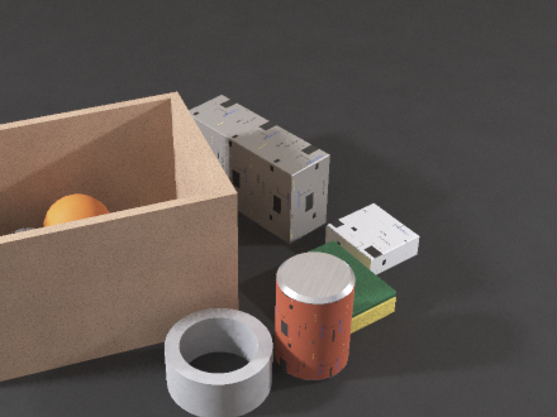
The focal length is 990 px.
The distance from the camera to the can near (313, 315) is 916 millimetres.
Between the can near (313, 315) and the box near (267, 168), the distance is 247 millimetres.
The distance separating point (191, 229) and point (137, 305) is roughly 100 millimetres.
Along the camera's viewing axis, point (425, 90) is 1425 millimetres out.
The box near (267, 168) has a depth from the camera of 1112 millimetres.
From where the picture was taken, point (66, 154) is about 1063 millimetres away.
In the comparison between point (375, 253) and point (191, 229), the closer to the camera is point (191, 229).
